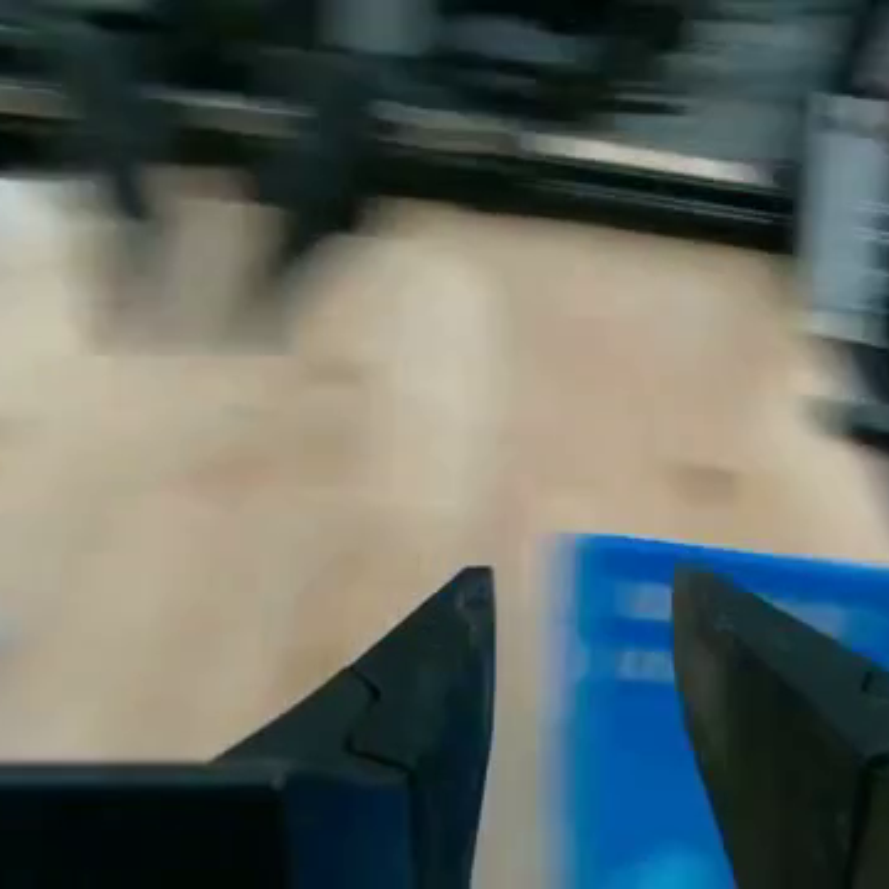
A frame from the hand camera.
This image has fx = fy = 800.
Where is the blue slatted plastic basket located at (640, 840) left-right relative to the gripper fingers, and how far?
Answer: Right by 2.7 centimetres
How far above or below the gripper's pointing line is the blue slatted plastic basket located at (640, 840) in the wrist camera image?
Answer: Down by 11.7 centimetres
